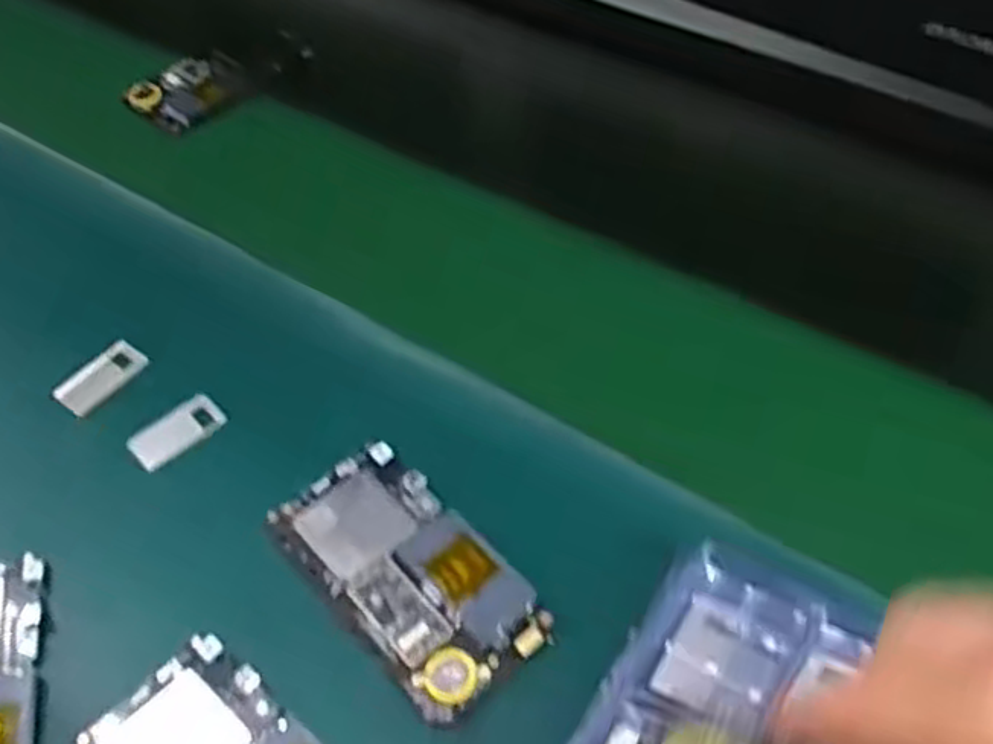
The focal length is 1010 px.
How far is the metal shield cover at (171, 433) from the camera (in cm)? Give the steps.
Edges: (135, 459), (217, 405)
Actual size ≈ 4.7 cm
Size in the image = √((217 - 135)² + (459 - 405)²) = 98 px
Distance = focal length × actual size / size in the image = 1010 × 4.7 / 98 = 48.4 cm
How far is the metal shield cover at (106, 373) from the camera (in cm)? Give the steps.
Edges: (64, 407), (137, 349)
Actual size ≈ 4.7 cm
Size in the image = √((137 - 64)² + (407 - 349)²) = 93 px
Distance = focal length × actual size / size in the image = 1010 × 4.7 / 93 = 51.0 cm
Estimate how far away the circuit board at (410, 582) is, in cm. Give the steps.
Edges: (326, 472), (500, 680)
Actual size ≈ 11.5 cm
Size in the image = √((500 - 326)² + (680 - 472)²) = 271 px
Distance = focal length × actual size / size in the image = 1010 × 11.5 / 271 = 42.9 cm
